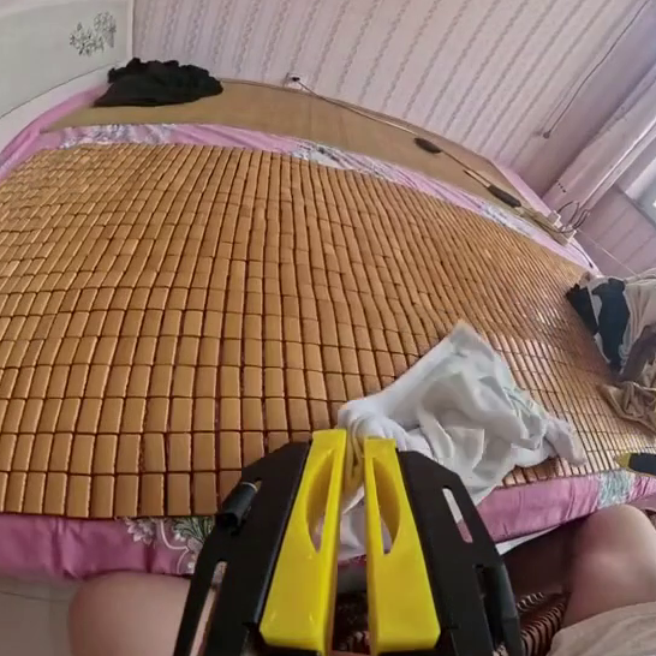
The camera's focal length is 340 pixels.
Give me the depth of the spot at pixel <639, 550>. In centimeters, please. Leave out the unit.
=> 30.0
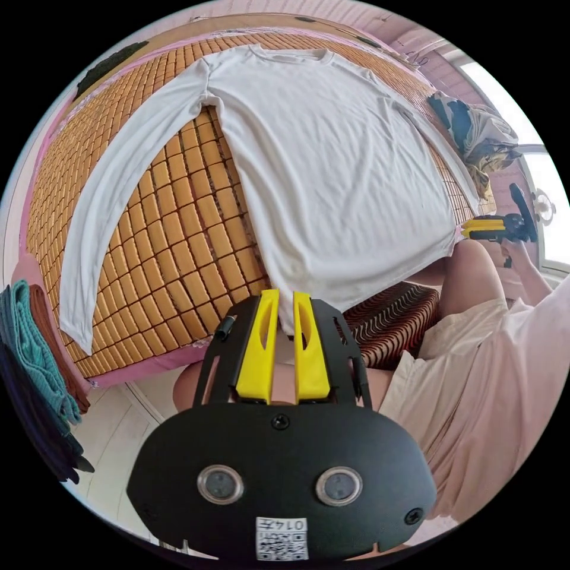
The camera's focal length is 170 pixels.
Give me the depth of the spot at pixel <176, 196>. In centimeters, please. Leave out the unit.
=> 17.6
